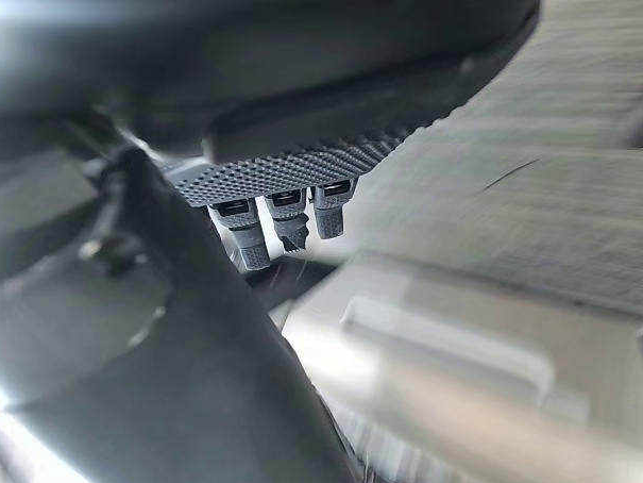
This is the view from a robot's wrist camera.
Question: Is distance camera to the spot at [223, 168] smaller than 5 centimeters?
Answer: no

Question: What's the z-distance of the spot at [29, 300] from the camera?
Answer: about 4.5 centimeters

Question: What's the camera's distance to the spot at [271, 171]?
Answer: about 8.3 centimeters

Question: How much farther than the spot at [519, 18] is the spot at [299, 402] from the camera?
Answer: about 2.0 centimeters

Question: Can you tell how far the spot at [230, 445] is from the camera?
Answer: about 6.2 centimeters

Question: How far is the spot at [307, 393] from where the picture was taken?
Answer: about 7.8 centimeters

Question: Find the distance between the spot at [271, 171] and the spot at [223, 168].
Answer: about 1.2 centimeters

